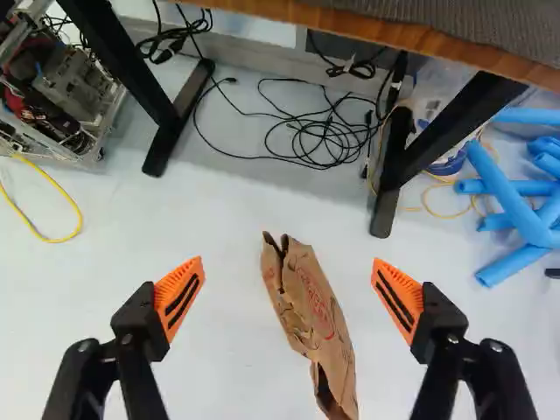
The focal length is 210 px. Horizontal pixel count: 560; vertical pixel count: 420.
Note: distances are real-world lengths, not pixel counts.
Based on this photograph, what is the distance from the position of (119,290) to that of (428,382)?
899mm

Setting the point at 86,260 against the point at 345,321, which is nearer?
the point at 345,321

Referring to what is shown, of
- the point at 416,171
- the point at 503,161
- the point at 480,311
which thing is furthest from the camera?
the point at 503,161

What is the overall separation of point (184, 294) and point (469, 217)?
1.012 metres

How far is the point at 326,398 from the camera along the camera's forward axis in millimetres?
371

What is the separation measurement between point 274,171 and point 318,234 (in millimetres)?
305

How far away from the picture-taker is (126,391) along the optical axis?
0.270ft

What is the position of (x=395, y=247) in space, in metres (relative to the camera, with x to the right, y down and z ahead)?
(0.392, 0.104, 0.761)

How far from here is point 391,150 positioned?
2.691 ft

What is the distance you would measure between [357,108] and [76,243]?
4.031 feet

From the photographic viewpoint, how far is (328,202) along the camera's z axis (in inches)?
31.56

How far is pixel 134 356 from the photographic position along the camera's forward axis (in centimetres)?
9.6

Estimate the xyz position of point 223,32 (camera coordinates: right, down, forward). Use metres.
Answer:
(-0.266, -0.764, 0.846)

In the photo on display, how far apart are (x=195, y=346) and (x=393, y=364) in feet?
2.077

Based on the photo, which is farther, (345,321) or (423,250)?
(423,250)

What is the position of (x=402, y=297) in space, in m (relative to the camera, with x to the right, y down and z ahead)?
(0.073, 0.050, 0.132)

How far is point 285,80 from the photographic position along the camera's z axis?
95.4 centimetres

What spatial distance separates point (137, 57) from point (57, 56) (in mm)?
263

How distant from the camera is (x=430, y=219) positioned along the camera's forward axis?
79.3 cm

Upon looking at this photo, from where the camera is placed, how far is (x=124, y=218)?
76.7 centimetres

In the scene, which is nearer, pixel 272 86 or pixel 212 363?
pixel 212 363

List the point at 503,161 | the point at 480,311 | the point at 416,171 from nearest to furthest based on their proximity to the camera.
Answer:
the point at 416,171 < the point at 480,311 < the point at 503,161

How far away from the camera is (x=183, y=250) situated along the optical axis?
0.742 metres
